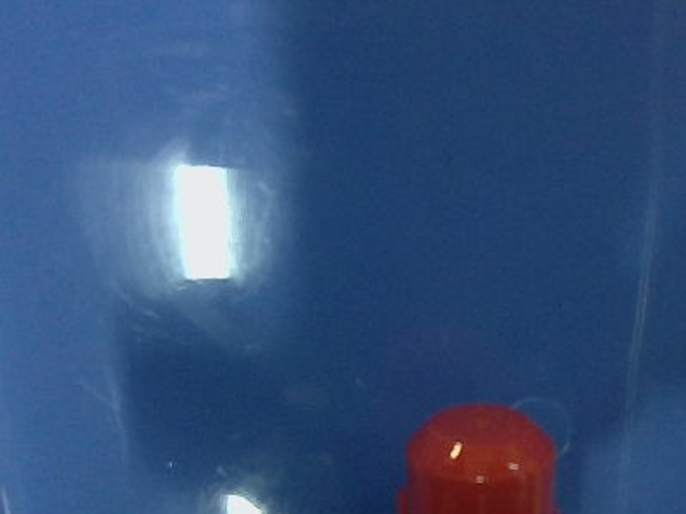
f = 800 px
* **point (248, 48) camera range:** 14.5 cm
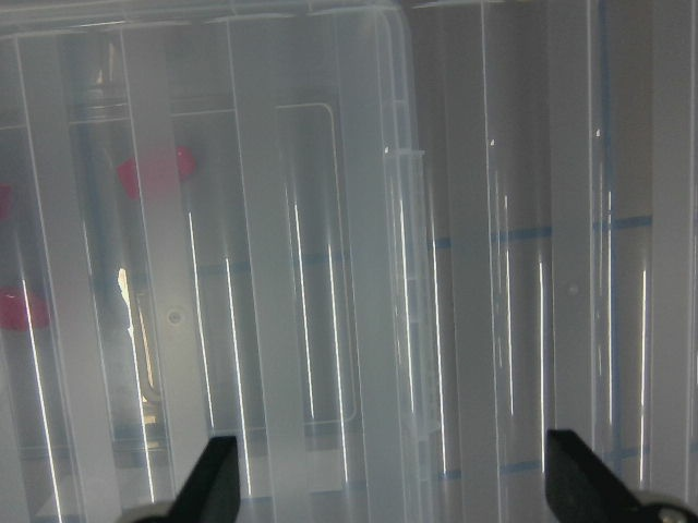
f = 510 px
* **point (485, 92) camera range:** 47.6 cm
